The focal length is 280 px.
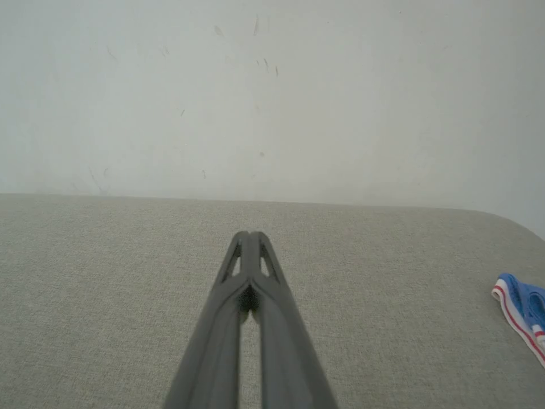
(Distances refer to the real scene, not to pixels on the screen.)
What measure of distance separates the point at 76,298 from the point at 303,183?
0.441 metres

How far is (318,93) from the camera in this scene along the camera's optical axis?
0.493 metres

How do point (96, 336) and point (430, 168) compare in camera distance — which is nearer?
point (96, 336)

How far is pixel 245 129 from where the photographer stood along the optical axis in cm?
53.6

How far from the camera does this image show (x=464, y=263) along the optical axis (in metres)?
0.341

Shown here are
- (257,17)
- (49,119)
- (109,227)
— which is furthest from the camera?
(49,119)

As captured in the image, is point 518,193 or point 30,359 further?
point 518,193

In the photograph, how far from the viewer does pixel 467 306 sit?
0.281 metres

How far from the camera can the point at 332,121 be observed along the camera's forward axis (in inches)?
20.47

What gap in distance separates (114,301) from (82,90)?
0.453 m

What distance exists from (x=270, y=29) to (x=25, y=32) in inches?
17.35

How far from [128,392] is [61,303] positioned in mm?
123

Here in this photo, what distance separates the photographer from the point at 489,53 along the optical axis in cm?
44.7

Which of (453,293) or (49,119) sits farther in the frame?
(49,119)

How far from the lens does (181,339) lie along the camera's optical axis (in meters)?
0.233

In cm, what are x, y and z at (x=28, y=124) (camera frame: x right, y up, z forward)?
(-52.4, 17.2, 55.2)

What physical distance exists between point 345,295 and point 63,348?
0.841 feet

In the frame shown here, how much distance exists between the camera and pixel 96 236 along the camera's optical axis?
356 millimetres

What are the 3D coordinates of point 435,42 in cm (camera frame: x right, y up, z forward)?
(25.2, 25.1, 44.3)

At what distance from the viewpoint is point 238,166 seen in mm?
580

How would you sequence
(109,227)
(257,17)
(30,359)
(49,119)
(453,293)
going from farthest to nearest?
(49,119) > (257,17) > (109,227) > (453,293) > (30,359)

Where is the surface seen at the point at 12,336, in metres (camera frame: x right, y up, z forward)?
(-0.228, -0.116, 0.222)

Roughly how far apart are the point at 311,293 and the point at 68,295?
243 mm
